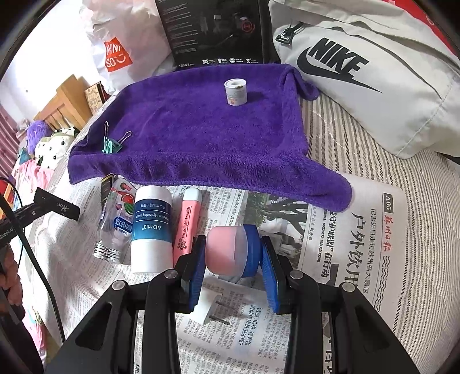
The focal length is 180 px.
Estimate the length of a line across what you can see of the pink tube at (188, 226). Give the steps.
Actual span ≈ 1.8 cm
Endpoints: (177, 224), (197, 228)
Span in pixels = √((197 - 177)² + (228 - 224)²) = 20 px
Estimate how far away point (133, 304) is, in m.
0.061
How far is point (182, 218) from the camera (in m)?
0.148
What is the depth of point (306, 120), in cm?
20.3
